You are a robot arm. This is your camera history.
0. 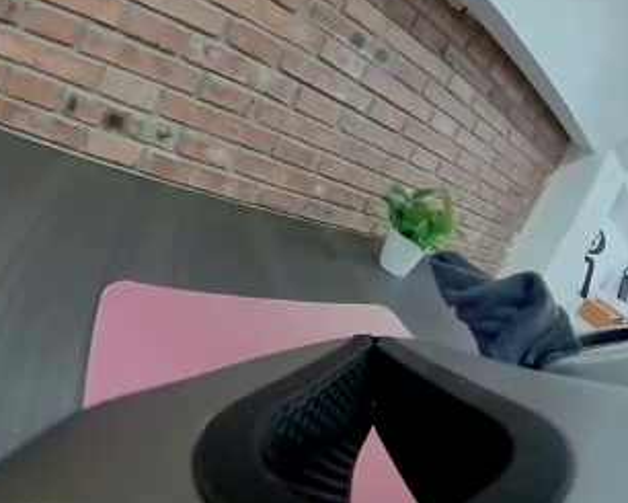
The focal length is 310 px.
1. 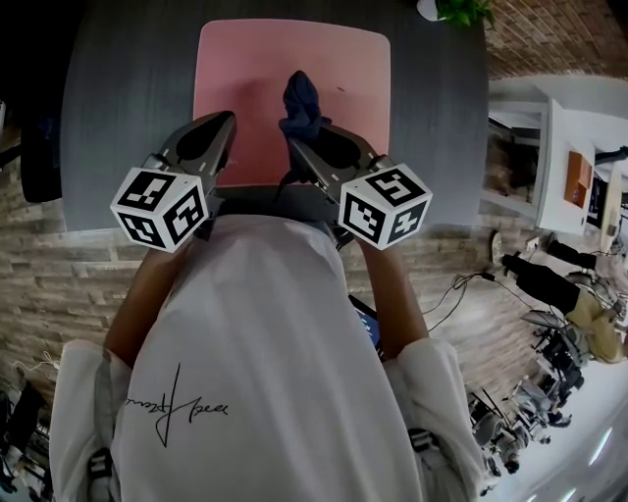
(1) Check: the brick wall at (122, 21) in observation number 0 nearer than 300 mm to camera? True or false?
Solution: False.
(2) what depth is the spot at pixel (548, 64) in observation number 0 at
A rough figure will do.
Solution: 604 mm.
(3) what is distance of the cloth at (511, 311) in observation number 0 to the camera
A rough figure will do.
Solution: 136 mm.
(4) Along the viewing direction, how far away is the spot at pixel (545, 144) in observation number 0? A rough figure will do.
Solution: 978 mm.
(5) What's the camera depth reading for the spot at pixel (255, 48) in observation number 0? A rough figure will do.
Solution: 528 mm.
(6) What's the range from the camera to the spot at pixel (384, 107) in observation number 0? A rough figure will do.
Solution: 686 mm.
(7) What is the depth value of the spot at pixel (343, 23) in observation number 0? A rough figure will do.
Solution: 543 mm.
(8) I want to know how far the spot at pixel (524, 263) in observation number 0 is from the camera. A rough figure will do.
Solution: 1212 mm.
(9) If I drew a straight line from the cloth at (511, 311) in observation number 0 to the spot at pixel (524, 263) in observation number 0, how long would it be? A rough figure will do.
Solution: 1369 mm.
